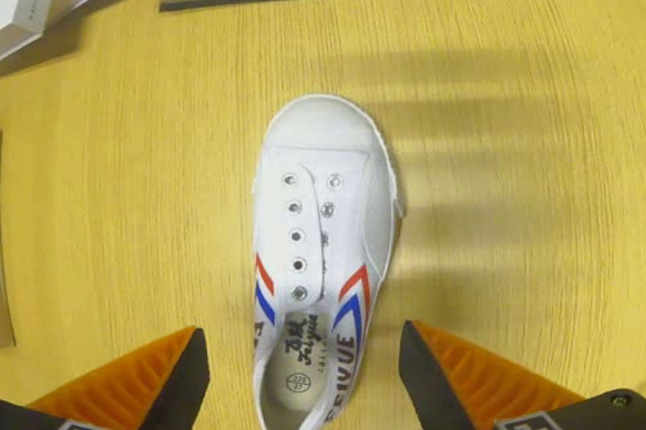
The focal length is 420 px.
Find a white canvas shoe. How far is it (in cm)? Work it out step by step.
Position in the image: (324, 179)
Edges: (255, 274), (385, 274)
Span in the image = 385 − 255 = 130 px
Physical span ≈ 7.5 cm
Distance from the camera = focal length × physical span / span in the image = 420 × 7.5 / 130 = 24.2 cm
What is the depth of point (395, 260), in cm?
26.3
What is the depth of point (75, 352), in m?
0.31
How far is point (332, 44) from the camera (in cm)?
29.8
